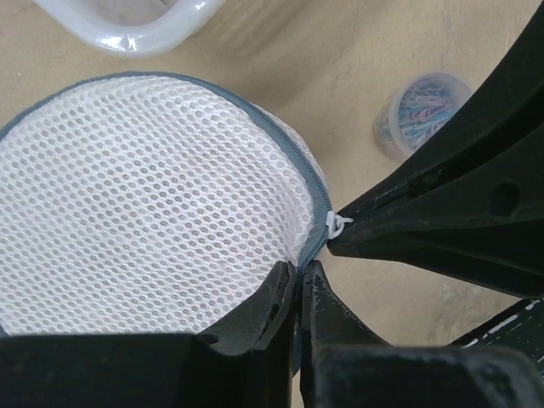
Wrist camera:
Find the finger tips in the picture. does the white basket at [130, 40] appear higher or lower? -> higher
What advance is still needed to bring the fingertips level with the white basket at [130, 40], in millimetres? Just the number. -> 88
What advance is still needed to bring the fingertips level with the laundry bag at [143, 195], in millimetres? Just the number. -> 27
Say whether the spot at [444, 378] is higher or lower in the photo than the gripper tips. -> lower
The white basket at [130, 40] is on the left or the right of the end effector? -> left
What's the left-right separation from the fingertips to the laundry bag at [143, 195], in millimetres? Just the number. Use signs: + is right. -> -68
